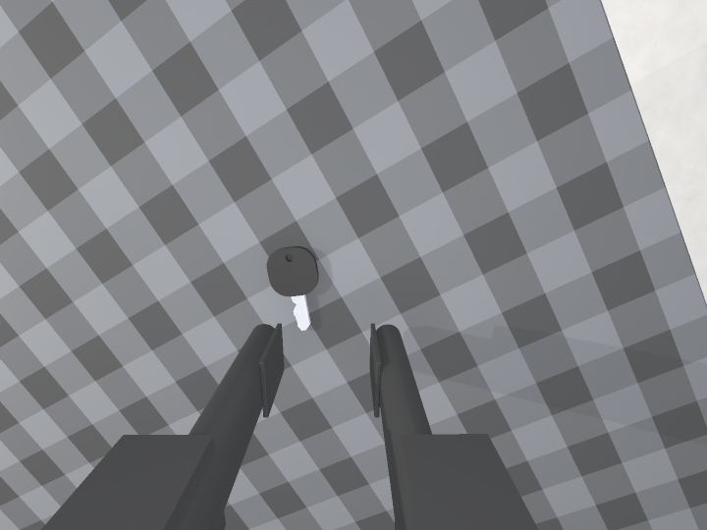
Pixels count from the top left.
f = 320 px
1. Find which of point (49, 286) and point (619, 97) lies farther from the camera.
point (49, 286)
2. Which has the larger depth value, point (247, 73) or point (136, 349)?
point (136, 349)
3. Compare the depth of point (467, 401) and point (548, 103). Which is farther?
point (467, 401)
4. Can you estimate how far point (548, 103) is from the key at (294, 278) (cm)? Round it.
14
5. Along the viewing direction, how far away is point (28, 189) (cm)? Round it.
17
